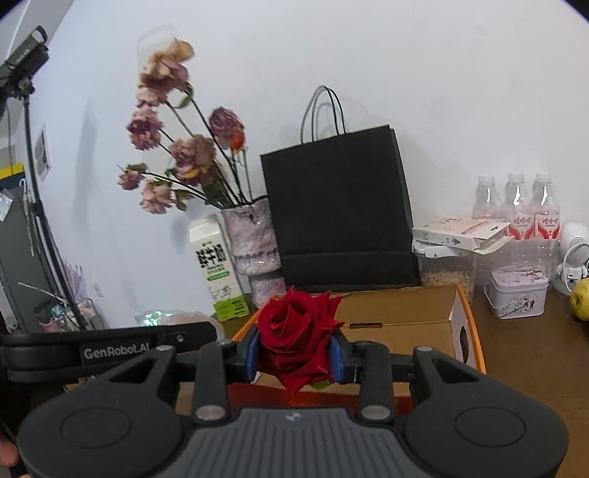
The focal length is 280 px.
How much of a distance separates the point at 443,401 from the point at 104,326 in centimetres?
199.5

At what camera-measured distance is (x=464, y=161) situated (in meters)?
0.443

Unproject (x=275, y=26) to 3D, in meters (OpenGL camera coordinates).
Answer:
(-0.042, 0.489, -0.505)

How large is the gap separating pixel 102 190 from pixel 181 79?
934 mm

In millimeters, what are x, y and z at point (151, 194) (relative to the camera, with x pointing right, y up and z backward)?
(-280, 93, -500)

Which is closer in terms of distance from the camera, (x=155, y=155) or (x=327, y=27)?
(x=327, y=27)

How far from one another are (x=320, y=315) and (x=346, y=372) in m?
0.031

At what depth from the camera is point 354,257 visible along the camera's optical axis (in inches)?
18.99

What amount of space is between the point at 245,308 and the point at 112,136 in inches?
33.46

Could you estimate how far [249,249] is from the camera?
0.564 metres

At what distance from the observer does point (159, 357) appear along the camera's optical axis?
0.077 meters

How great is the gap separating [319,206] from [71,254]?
1759mm

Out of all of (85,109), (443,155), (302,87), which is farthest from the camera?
(85,109)

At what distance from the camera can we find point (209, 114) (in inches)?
25.63

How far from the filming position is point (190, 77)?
0.641 m

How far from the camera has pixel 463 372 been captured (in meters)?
0.067

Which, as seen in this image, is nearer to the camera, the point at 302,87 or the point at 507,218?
the point at 507,218

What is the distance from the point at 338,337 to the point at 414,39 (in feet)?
1.833

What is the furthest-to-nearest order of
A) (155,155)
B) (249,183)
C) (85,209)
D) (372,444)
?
(85,209), (155,155), (249,183), (372,444)

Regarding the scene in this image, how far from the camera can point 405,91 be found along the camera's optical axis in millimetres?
451

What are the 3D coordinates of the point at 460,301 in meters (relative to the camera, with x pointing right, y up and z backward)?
(0.244, -0.087, -0.352)

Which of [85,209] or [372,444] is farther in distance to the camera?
[85,209]

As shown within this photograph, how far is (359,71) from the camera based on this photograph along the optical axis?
0.474 m
